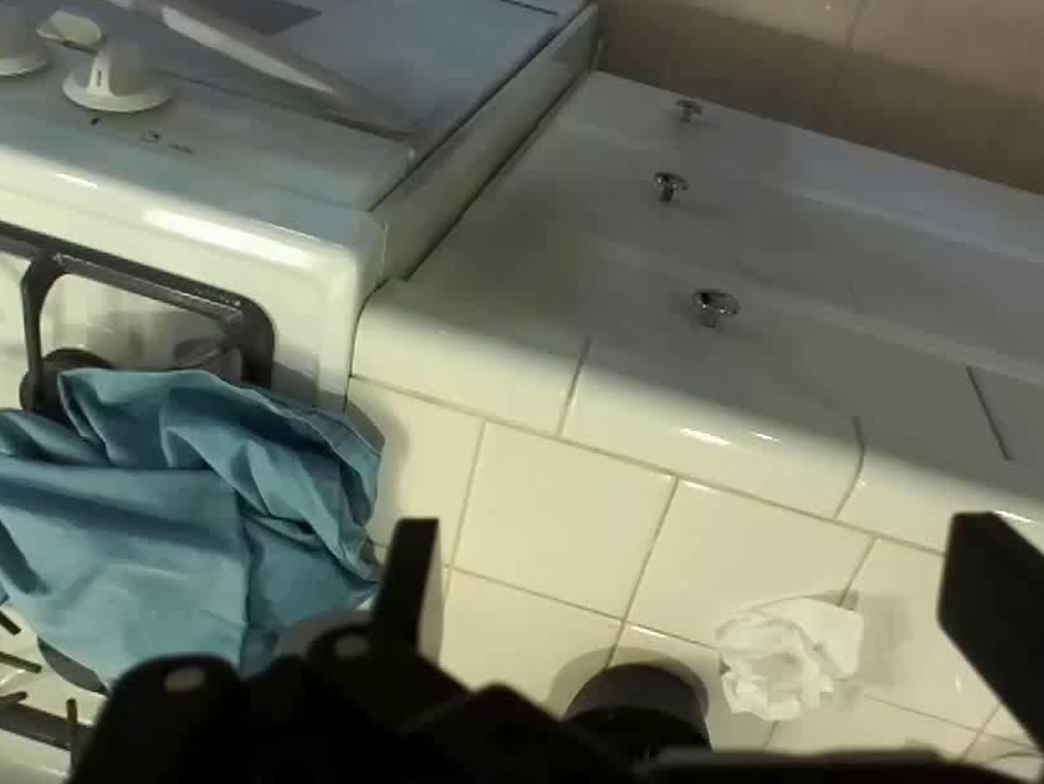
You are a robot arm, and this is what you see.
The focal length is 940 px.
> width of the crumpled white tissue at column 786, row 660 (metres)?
approximately 0.085 m
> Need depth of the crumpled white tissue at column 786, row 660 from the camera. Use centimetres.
approximately 56.5 cm
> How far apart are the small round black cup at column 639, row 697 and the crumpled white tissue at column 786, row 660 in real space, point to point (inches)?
approximately 3.7 in
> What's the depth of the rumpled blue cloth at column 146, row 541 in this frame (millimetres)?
approximately 512 mm
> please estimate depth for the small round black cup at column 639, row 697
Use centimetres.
approximately 58.7 cm
